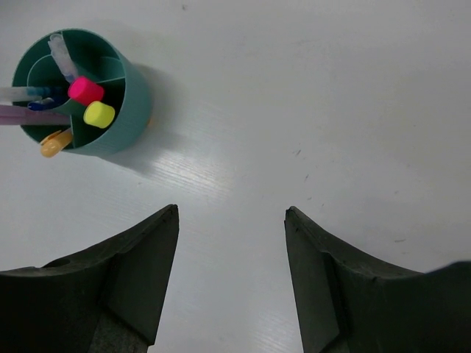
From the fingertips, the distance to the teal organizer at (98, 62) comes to thirty-seven centimetres.
